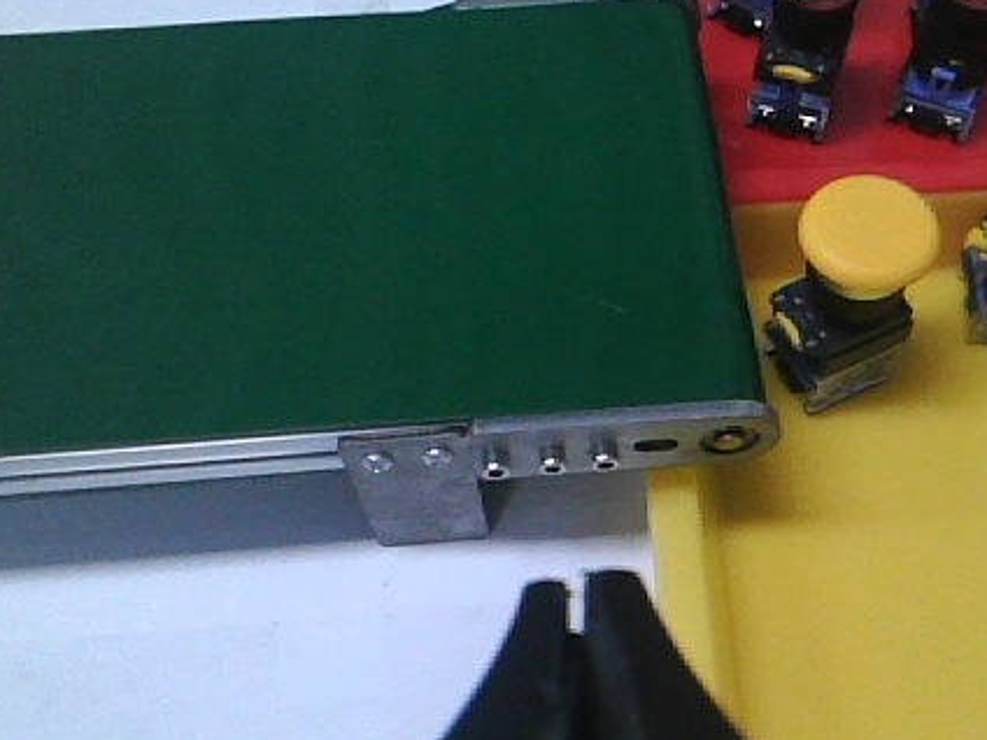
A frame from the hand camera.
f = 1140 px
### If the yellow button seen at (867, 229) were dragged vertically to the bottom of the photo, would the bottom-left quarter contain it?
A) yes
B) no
B

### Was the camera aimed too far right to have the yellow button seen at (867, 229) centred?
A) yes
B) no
B

